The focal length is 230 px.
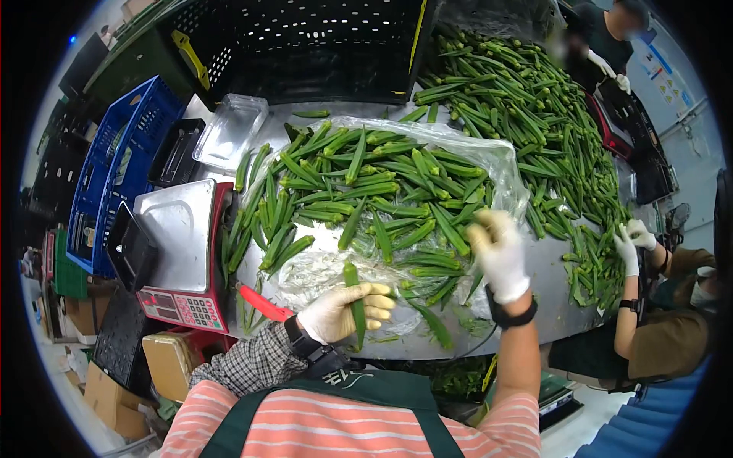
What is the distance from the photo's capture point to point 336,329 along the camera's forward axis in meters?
0.30

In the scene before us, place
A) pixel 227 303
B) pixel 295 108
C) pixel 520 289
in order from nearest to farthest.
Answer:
1. pixel 520 289
2. pixel 227 303
3. pixel 295 108

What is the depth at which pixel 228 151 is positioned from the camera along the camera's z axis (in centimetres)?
50.3

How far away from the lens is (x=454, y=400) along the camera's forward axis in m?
0.97

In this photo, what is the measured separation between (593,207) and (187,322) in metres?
1.18

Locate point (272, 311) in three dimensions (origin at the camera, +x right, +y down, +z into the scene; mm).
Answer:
(-199, 157, 406)

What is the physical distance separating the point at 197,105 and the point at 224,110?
8.71 inches

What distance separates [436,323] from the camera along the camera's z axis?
435 mm

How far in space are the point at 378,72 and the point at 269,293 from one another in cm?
65.0

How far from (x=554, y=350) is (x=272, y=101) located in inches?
51.53

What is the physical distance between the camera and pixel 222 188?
409 mm

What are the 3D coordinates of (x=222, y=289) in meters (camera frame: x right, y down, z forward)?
(-0.313, 0.120, 0.396)

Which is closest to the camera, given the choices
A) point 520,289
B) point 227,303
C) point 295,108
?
point 520,289

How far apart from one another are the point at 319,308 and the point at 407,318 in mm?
213

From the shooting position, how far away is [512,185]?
404mm

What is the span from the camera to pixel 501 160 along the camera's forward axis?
0.41 metres

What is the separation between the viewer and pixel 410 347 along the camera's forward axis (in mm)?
426

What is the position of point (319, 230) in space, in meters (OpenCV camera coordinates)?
(-0.113, -0.001, 0.468)

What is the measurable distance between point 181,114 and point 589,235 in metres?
1.39

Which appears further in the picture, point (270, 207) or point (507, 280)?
point (270, 207)

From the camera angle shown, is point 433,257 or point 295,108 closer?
point 433,257

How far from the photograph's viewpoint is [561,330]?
1.465 ft

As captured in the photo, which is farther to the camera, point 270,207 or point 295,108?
point 295,108
